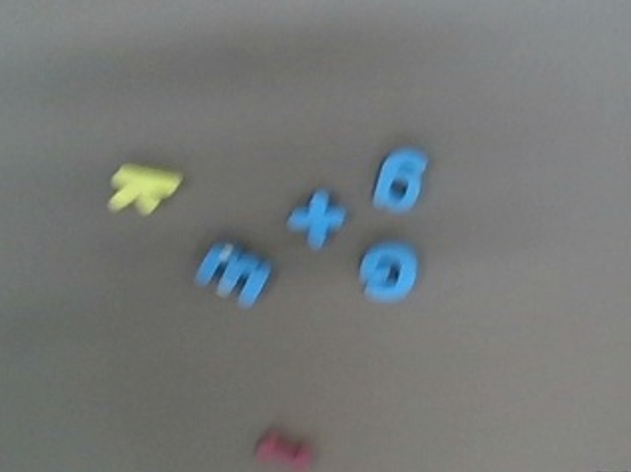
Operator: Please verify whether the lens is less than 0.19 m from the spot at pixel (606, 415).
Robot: nope
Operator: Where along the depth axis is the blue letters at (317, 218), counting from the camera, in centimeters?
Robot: 43.2 cm
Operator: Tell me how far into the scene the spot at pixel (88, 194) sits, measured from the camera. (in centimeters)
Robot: 45.1 cm
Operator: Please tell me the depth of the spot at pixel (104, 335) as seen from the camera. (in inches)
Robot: 18.9 in
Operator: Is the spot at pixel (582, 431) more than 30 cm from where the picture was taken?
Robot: yep
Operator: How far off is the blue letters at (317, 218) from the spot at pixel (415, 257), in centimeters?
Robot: 6.0 cm
